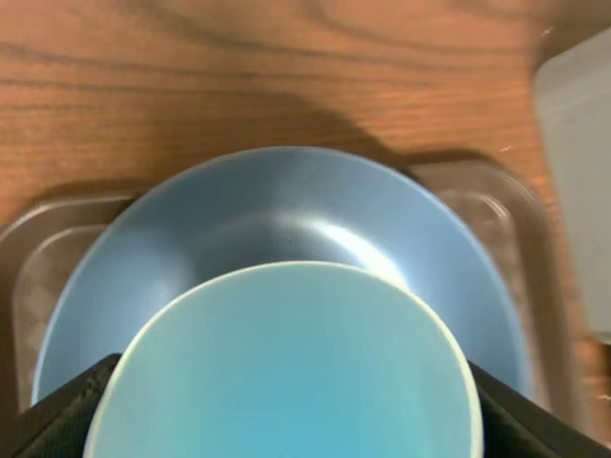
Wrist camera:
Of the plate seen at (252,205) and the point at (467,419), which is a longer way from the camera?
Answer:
the plate seen at (252,205)
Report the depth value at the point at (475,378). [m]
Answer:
0.081 meters
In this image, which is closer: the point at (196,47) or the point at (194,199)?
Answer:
the point at (194,199)
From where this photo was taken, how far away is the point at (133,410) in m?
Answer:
0.082 meters
